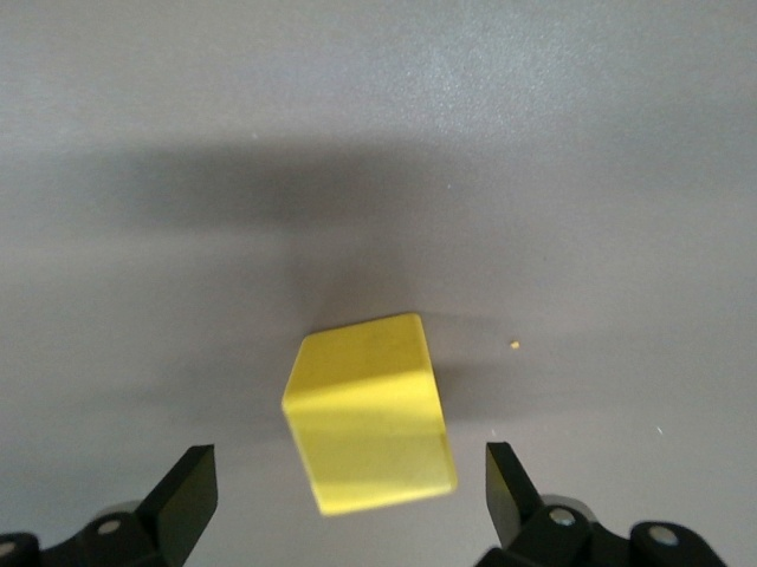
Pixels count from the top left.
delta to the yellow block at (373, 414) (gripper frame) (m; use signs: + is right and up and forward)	(+0.008, +0.020, -0.013)
